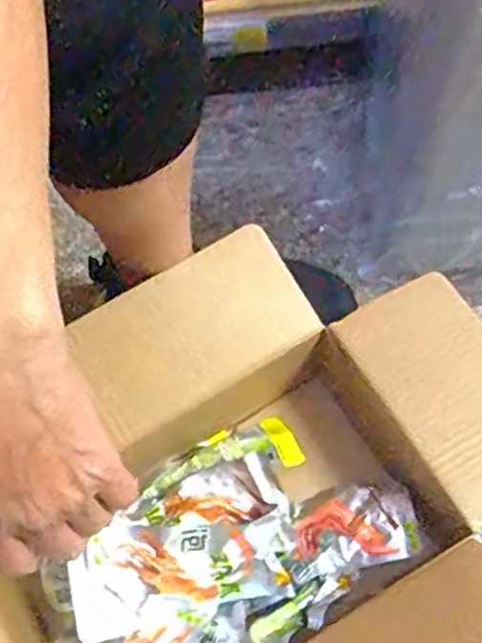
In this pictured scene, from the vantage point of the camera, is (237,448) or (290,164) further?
(290,164)

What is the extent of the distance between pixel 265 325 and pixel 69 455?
32.2 cm

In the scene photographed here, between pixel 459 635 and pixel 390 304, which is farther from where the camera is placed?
pixel 390 304

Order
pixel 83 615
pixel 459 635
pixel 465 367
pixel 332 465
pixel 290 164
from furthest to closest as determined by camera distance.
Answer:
pixel 290 164
pixel 332 465
pixel 465 367
pixel 83 615
pixel 459 635

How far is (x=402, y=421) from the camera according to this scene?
579 millimetres

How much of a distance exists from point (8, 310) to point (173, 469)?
40.2 cm

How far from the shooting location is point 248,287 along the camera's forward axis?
0.609 m

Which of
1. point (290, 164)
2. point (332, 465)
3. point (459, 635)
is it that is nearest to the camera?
point (459, 635)

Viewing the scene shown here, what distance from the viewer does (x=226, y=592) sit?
0.570 m

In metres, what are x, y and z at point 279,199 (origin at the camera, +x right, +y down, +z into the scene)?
(0.041, -0.125, 0.806)

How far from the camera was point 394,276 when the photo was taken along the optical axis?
0.724m

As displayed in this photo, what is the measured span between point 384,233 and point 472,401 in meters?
0.214

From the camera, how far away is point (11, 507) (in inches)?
11.74

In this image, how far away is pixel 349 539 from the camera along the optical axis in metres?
0.593

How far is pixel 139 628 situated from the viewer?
1.754ft

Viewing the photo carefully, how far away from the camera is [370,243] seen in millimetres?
741

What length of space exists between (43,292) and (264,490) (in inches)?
14.19

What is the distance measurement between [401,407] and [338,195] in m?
0.267

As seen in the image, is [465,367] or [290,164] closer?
[465,367]

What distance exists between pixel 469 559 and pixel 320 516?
0.500 ft

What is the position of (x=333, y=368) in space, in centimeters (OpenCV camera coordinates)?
(7.9, 4.1, 61.0)

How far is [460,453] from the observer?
0.557 meters

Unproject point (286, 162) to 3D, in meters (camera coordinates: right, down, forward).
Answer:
(0.049, -0.162, 0.799)
